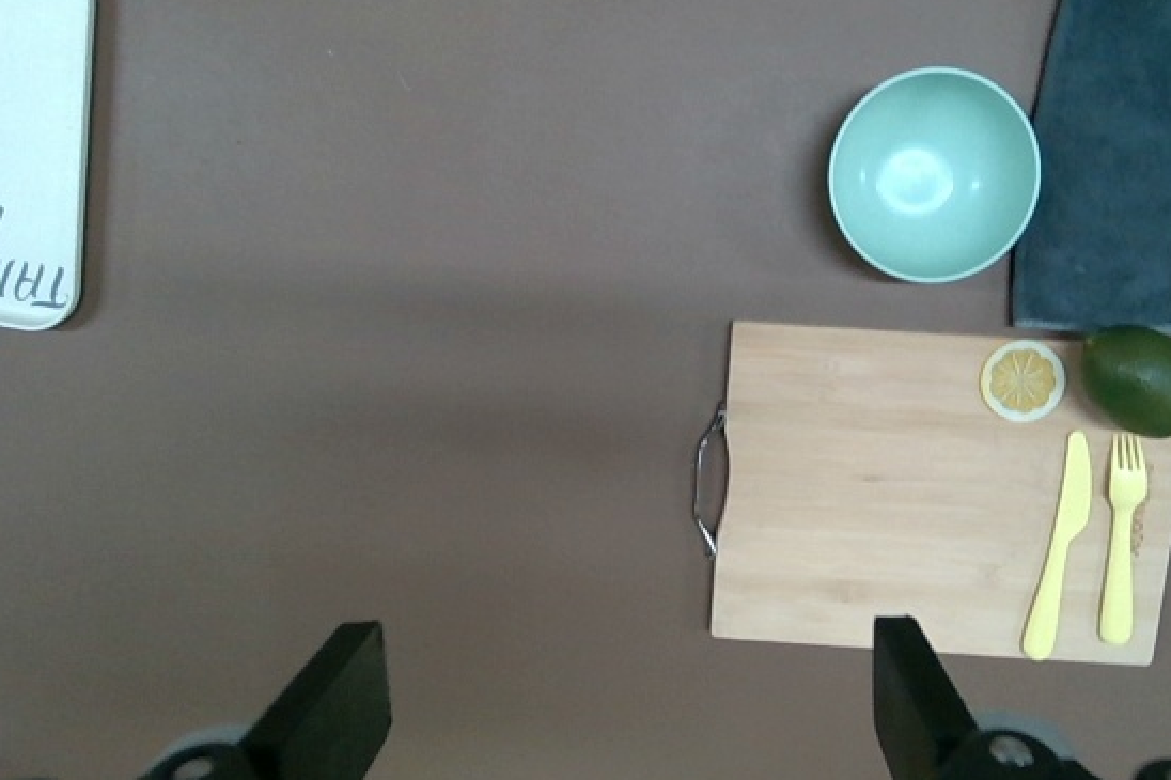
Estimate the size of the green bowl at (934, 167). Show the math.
Real span ≈ 13.6 cm
Edges: (934, 67), (934, 281)
Apparent span = 281 - 67 = 214 px
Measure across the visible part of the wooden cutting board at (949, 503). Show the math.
Real span ≈ 23.4 cm
Edges: (940, 650), (961, 336)
Apparent span = sqrt((961 - 940)^2 + (650 - 336)^2) = 315 px
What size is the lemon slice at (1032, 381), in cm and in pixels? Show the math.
Real span ≈ 5.8 cm
Edges: (981, 381), (1065, 381)
Apparent span = 1065 - 981 = 84 px
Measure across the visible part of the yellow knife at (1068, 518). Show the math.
Real span ≈ 16.7 cm
Edges: (1037, 659), (1086, 440)
Apparent span = sqrt((1086 - 1037)^2 + (659 - 440)^2) = 224 px
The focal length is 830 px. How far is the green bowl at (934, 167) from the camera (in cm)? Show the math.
Depth = focal length * real span / apparent span = 830 * 13.6 / 214 = 52.7 cm
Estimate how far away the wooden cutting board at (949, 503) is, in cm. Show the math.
Depth = focal length * real span / apparent span = 830 * 23.4 / 315 = 61.7 cm
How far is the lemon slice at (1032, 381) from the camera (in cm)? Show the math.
Depth = focal length * real span / apparent span = 830 * 5.8 / 84 = 57.3 cm
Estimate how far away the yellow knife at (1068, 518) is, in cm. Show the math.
Depth = focal length * real span / apparent span = 830 * 16.7 / 224 = 61.9 cm
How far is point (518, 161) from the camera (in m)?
0.57
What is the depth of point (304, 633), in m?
0.63
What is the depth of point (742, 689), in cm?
62.4
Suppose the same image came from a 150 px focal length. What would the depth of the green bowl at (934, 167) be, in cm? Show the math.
Depth = focal length * real span / apparent span = 150 * 13.6 / 214 = 9.5 cm
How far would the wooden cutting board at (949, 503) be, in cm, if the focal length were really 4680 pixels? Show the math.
Depth = focal length * real span / apparent span = 4680 * 23.4 / 315 = 347.7 cm
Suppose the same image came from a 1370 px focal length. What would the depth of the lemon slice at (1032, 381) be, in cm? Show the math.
Depth = focal length * real span / apparent span = 1370 * 5.8 / 84 = 94.6 cm
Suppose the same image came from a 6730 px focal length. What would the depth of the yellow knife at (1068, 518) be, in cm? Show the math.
Depth = focal length * real span / apparent span = 6730 * 16.7 / 224 = 501.7 cm
